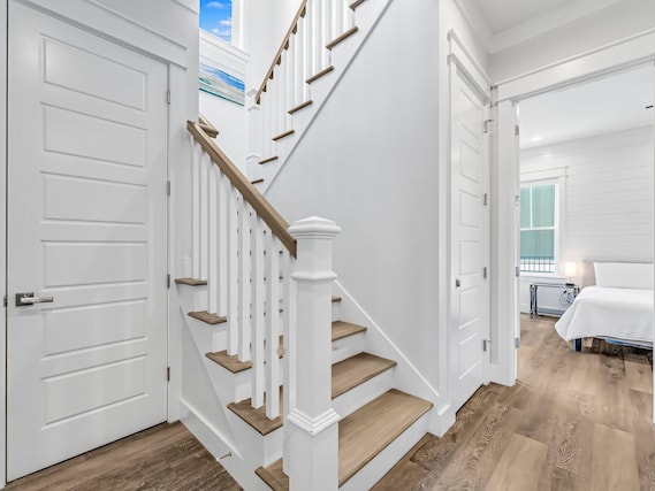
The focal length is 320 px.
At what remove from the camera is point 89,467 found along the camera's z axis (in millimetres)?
1528

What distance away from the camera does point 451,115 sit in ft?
6.60

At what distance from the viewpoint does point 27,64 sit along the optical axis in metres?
1.47

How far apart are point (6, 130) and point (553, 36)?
3483 millimetres

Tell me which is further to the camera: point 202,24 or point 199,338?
point 202,24

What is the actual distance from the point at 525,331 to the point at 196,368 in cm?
427

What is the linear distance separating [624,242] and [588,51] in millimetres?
3792

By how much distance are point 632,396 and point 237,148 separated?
446 cm

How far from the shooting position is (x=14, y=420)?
4.67ft

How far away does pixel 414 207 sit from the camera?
2016 millimetres

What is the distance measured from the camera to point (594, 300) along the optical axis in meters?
3.50

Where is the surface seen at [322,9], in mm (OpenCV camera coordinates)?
(-44, -1989, 2667)

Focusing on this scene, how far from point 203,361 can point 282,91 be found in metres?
2.54

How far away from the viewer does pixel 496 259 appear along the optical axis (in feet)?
8.74

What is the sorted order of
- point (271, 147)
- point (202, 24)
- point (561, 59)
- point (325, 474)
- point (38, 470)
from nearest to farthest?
1. point (325, 474)
2. point (38, 470)
3. point (561, 59)
4. point (271, 147)
5. point (202, 24)

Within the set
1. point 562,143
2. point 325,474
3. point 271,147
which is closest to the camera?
point 325,474

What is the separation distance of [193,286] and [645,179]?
6.10 meters

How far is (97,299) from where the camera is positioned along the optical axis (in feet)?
5.48

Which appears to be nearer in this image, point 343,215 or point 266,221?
point 266,221

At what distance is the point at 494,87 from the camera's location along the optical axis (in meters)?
2.69

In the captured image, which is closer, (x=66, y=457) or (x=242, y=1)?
(x=66, y=457)

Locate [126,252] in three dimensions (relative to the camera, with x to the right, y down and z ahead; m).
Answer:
(-1.16, 0.04, 1.78)

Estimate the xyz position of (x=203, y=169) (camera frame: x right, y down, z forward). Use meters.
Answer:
(-0.77, -0.47, 1.92)
